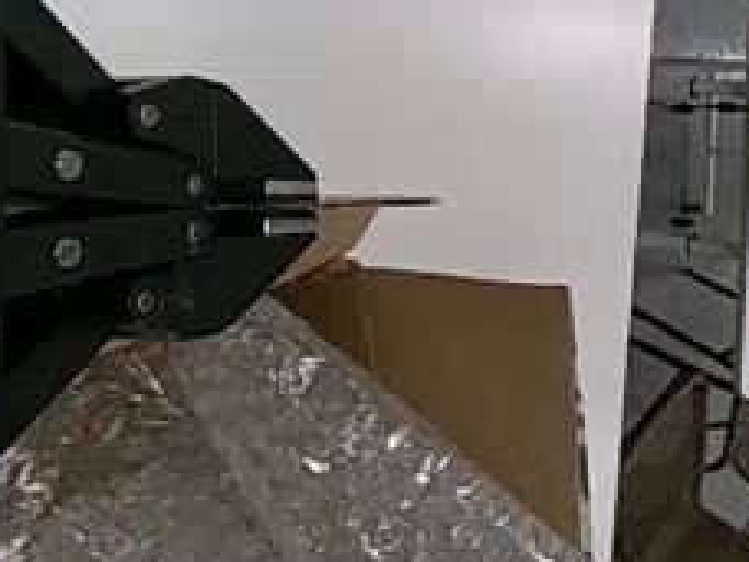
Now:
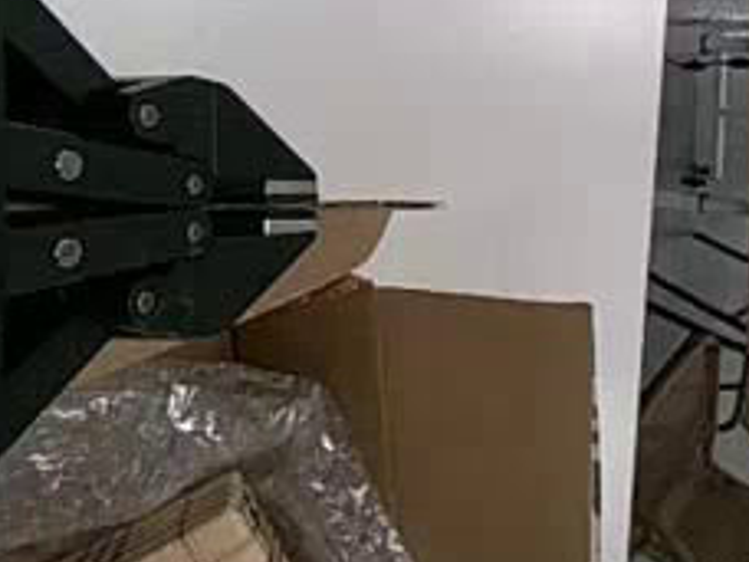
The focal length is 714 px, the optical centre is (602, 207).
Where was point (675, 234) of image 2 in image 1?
[662, 271]
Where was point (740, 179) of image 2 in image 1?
[729, 219]
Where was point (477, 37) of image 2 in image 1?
[461, 92]
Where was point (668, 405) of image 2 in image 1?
[655, 445]
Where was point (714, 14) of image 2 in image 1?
[706, 54]
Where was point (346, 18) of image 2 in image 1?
[331, 76]
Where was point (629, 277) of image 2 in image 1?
[610, 324]
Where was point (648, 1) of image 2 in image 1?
[631, 54]
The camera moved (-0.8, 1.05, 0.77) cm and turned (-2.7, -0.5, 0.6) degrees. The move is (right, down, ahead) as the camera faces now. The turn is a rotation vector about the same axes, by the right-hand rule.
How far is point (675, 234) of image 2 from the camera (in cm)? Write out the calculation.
Same point in image 1: (662, 271)
Lens distortion: small
Without the rotation = (662, 271) rotated by (2.7, 0.5, -0.6) degrees = (669, 237)
Parallax in x = 669 - 675 = -6 px, too small to triangulate
Depth ≈ 231.1 cm
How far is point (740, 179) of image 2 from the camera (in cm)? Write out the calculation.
Same point in image 1: (729, 219)
Lens distortion: small
Without the rotation = (729, 219) rotated by (2.7, 0.5, -0.6) degrees = (735, 184)
Parallax in x = 735 - 740 = -5 px, too small to triangulate
Depth ≈ 262.0 cm
